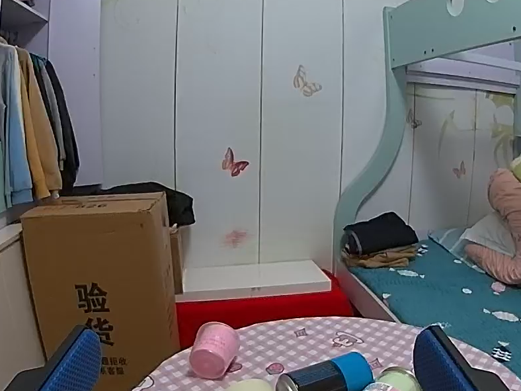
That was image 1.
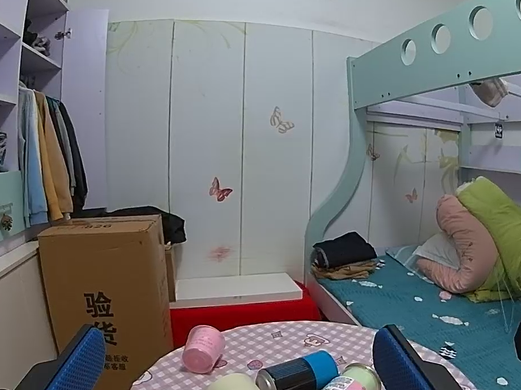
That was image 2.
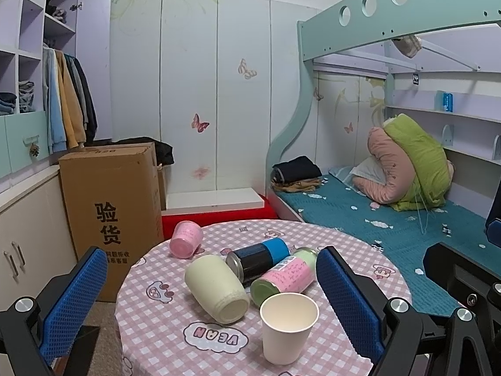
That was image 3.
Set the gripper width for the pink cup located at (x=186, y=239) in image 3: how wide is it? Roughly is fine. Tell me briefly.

About 65 millimeters, judging by the image.

